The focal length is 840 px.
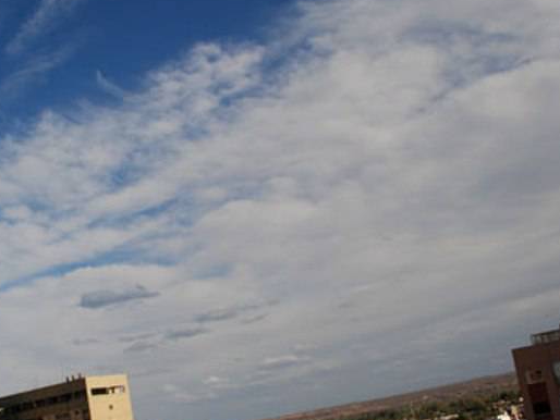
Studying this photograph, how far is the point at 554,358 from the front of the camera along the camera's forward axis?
143ft

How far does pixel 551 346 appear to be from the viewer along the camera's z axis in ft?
144

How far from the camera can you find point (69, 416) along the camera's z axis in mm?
72650

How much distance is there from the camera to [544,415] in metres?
43.7

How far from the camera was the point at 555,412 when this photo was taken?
43.2 m

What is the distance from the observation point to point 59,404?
73701mm

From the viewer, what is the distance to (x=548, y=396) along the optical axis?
43467 mm

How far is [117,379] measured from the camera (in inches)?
2928

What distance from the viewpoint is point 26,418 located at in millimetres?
76502
